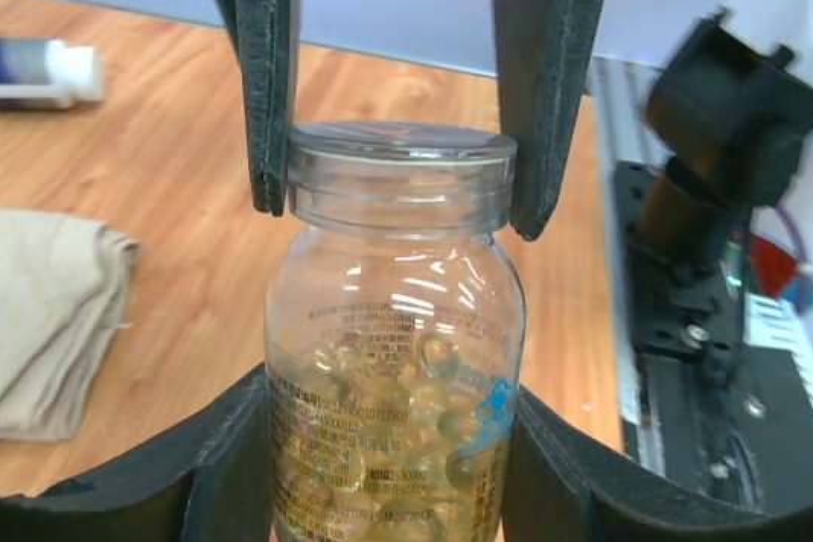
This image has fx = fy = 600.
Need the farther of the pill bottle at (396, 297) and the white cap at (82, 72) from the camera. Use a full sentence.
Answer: Of the two, the pill bottle at (396, 297) and the white cap at (82, 72), the farther is the white cap.
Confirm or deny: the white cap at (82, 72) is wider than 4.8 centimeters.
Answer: No.
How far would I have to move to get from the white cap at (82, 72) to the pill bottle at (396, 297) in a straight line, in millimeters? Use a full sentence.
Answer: The straight-line distance between the white cap at (82, 72) and the pill bottle at (396, 297) is 462 millimeters.
